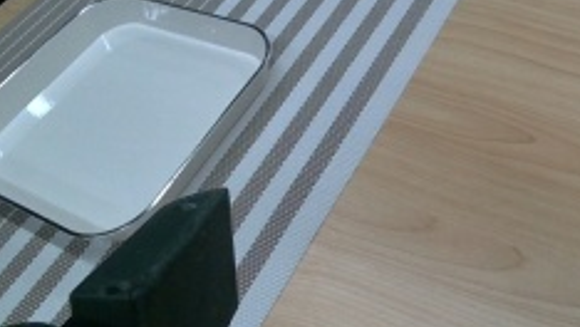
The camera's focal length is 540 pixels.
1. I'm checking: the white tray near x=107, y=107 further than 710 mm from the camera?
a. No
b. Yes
a
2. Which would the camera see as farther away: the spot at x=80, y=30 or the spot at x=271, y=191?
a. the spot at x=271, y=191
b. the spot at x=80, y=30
b
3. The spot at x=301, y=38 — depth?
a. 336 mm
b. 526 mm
a
